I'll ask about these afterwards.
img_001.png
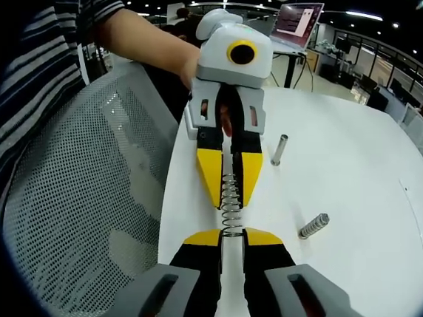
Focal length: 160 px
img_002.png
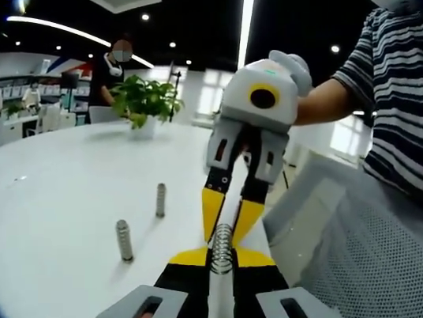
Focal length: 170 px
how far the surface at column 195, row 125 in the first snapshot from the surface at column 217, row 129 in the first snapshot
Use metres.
0.020 metres
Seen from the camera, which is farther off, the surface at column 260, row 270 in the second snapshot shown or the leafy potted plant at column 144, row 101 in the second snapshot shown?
The leafy potted plant at column 144, row 101 in the second snapshot shown
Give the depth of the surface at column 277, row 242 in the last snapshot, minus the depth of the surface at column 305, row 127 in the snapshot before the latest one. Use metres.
-0.056 metres
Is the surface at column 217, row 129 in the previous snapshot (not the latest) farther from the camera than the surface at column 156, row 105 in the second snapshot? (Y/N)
N
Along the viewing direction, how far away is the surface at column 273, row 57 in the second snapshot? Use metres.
0.145 metres
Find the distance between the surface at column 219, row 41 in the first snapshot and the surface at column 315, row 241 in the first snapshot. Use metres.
0.254 metres
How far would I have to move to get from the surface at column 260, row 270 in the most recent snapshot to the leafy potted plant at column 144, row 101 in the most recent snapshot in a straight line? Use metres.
0.818 metres
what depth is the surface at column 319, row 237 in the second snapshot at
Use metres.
0.203 metres
